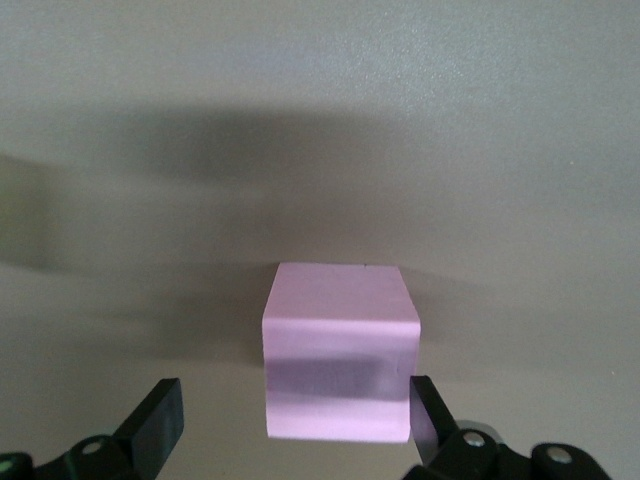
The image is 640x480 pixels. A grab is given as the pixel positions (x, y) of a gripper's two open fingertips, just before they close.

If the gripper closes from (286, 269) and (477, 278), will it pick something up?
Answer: No

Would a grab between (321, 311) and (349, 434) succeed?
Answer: No

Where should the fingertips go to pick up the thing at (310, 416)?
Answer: [[252, 341], [426, 347]]

